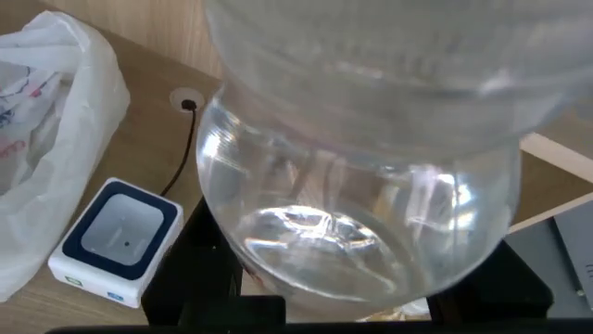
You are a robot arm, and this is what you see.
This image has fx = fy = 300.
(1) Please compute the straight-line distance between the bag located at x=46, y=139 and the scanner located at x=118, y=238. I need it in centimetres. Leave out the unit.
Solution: 20.0
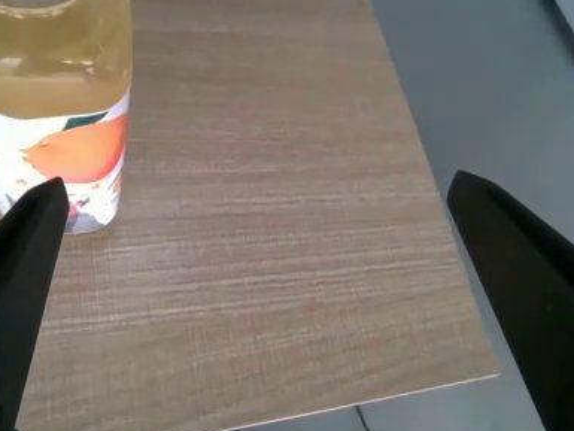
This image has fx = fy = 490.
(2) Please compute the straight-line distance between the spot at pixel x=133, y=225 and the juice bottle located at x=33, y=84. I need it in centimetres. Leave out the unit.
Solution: 14.5
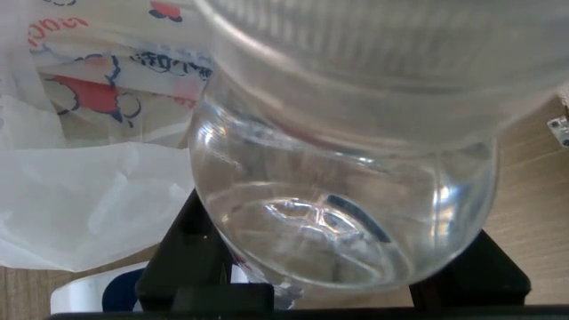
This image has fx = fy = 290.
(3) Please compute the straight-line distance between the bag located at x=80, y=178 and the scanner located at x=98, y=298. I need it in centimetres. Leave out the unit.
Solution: 6.1
